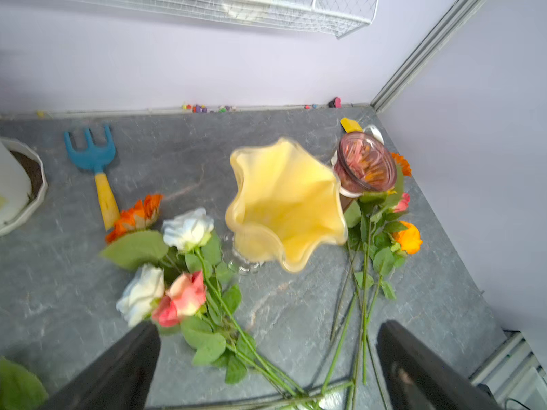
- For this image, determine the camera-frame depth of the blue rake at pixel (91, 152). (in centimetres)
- It's 39.3 centimetres away.
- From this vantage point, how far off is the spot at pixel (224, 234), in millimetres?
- 443 millimetres.
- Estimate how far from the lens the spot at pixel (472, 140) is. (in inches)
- It's roughly 23.9 inches from the lens.
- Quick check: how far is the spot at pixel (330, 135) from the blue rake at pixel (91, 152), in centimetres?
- It's about 56.5 centimetres.
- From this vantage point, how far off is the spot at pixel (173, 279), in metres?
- About 0.375 metres.
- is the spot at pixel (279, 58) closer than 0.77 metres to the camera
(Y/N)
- Y.
